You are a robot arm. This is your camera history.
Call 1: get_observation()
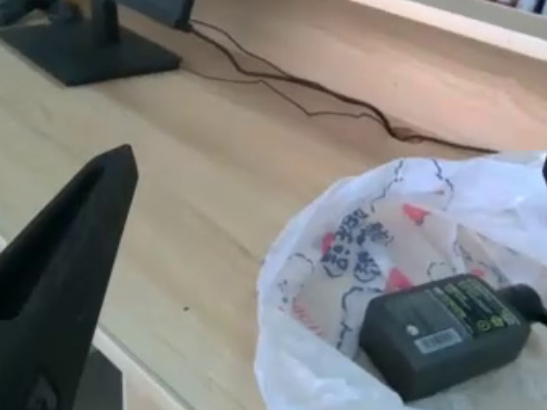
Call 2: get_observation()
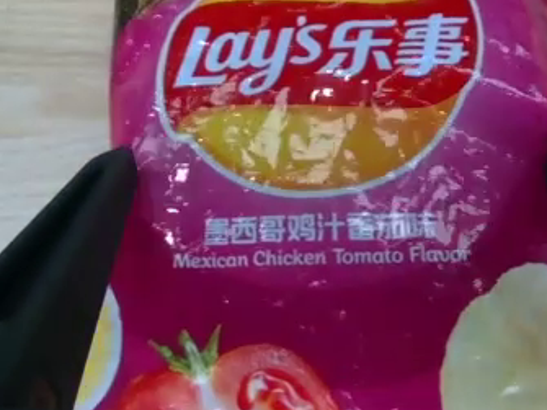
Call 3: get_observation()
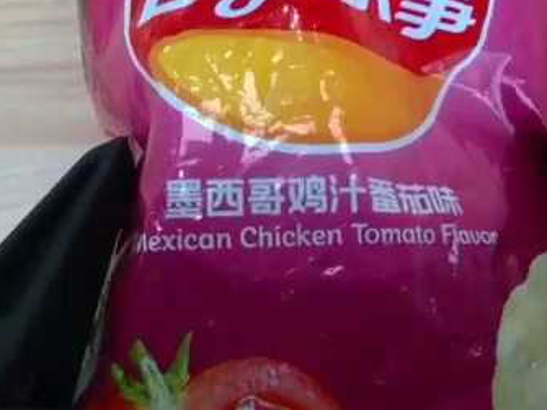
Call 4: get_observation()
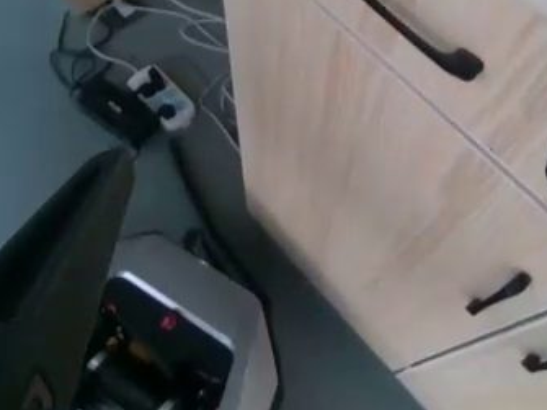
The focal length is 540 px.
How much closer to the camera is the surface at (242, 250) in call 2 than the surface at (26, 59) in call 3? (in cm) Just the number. 7.2
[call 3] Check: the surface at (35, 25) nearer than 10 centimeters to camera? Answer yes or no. No
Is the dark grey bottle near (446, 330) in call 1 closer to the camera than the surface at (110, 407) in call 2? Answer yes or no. No
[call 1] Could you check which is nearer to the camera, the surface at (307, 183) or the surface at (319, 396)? surface at (319, 396)
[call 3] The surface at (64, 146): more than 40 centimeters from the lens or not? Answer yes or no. No
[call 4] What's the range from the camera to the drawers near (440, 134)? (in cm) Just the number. 39.5
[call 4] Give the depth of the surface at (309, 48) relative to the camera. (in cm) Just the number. 46.3
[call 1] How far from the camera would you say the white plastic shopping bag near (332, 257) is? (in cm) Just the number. 41.6
